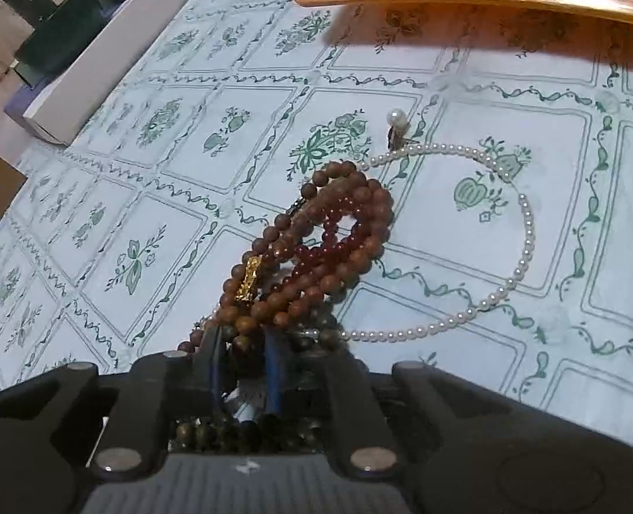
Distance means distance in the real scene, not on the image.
Prompt: Compute the norm of the vector from the spot at (535, 47) to the spot at (16, 364).
Response: Around 39 centimetres

Prompt: What's the front-to-back distance from the spot at (16, 364) to the spot at (98, 186), relative to the camera?
Response: Around 7 centimetres

Prompt: What depth does the camera see the spot at (59, 247) at?
Response: Around 31 centimetres

Prompt: How far off is the spot at (460, 318) from the spot at (168, 324)?
Response: Around 14 centimetres

